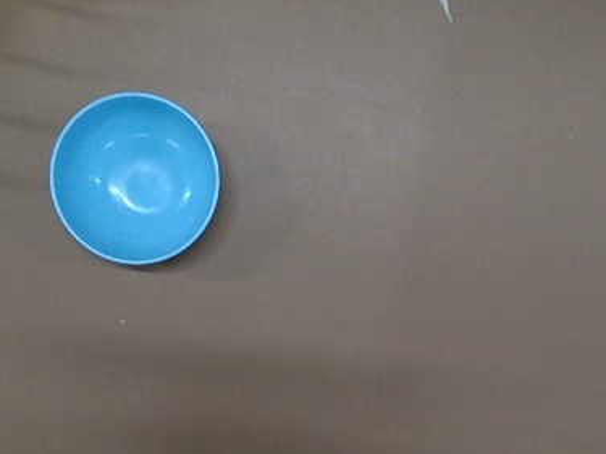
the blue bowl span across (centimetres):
13
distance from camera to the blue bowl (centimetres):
53
